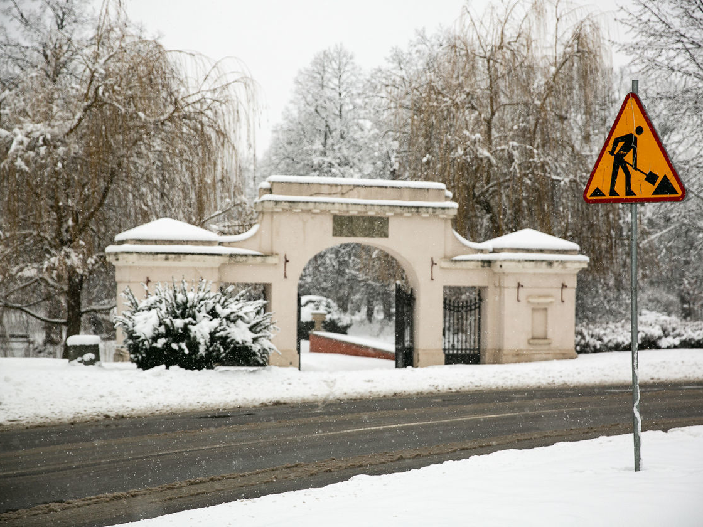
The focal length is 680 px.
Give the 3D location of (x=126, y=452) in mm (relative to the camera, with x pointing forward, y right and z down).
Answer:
(7880, -2593, 2174)

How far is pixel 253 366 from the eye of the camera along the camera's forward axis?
14.4 metres

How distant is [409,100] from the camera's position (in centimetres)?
2340

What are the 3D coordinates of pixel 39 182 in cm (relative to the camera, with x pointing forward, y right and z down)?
(1653, -751, -194)

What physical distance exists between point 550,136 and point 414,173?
14.4ft

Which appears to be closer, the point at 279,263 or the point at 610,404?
the point at 610,404

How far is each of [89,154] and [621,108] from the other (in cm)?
1423

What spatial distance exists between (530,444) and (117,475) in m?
4.69

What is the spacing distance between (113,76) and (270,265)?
20.7ft

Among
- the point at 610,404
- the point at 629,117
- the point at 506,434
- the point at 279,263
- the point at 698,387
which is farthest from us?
the point at 279,263

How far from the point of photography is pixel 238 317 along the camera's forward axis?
555 inches

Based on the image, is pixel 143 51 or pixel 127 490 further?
pixel 143 51

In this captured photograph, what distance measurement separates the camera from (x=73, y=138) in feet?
55.5

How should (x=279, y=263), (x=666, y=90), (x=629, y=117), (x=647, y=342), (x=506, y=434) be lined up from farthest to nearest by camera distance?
(x=666, y=90)
(x=647, y=342)
(x=279, y=263)
(x=506, y=434)
(x=629, y=117)

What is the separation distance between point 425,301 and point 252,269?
4.49 metres

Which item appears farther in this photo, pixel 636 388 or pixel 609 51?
pixel 609 51

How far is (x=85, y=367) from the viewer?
1330 cm

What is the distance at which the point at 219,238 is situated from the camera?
1606 centimetres

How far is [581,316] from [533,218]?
5.79m

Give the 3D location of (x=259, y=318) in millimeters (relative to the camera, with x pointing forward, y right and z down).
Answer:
(14273, -1927, 1152)

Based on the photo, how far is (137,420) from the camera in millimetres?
10081

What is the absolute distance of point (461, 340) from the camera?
60.2 feet

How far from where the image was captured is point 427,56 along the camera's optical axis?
29933 millimetres
